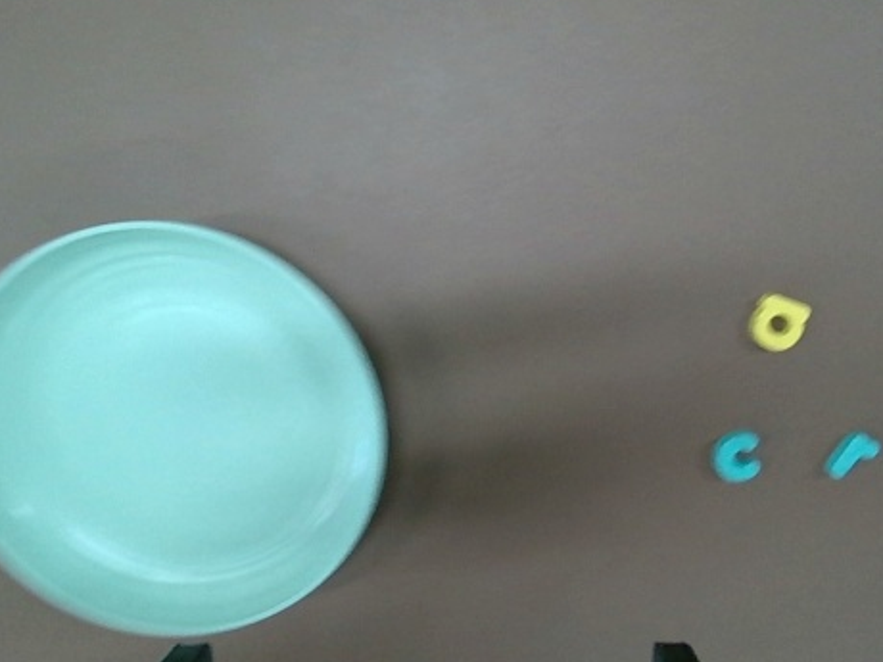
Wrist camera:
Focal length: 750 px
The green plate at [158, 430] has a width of 19.9 centimeters.
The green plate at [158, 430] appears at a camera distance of 35.7 centimeters.
